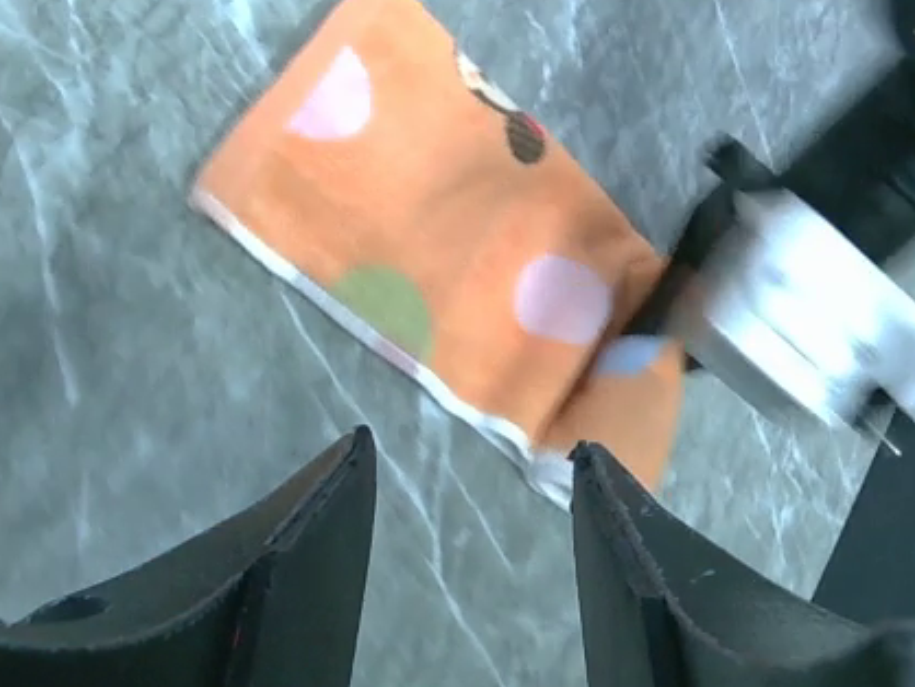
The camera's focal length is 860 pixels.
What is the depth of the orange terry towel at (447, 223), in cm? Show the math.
Actual span: about 20.6 cm
Edge pixels: (279, 81), (677, 416)
Span in the image = sqrt((677 - 279)^2 + (416 - 81)^2) = 520 px
Depth = focal length * actual span / span in the image = 860 * 20.6 / 520 = 34.1 cm
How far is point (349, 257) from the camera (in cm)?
32.3
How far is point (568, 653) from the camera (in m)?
0.381
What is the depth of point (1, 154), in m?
0.261
